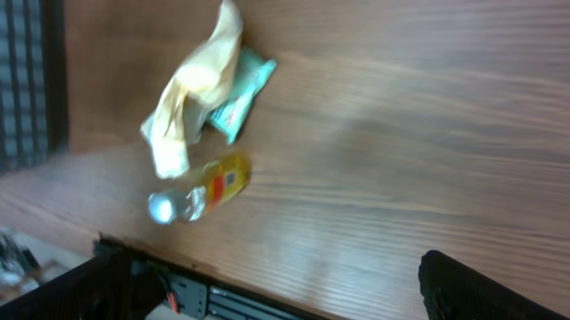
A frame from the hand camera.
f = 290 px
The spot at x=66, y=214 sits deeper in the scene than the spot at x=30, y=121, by 0.117 m.
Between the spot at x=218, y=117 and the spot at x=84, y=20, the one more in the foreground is the spot at x=218, y=117.
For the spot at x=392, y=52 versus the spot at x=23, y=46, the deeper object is the spot at x=23, y=46.
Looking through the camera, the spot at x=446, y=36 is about 0.318 m away.
